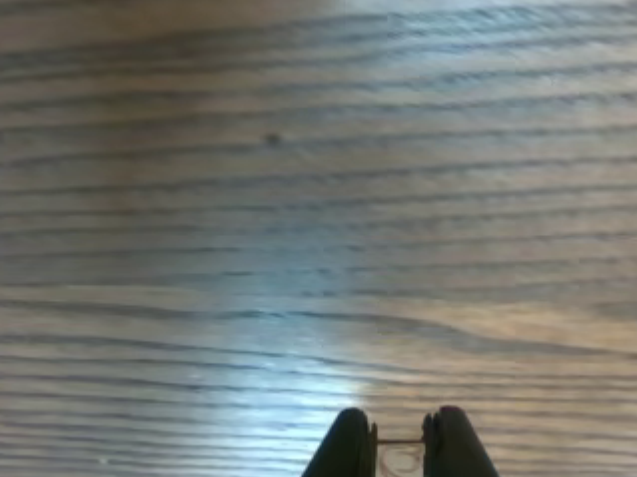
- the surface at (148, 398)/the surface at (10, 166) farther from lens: the surface at (148, 398)
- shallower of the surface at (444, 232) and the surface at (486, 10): the surface at (486, 10)
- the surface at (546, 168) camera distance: 14.9 cm
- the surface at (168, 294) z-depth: 16.3 cm
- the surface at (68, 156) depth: 14.7 cm
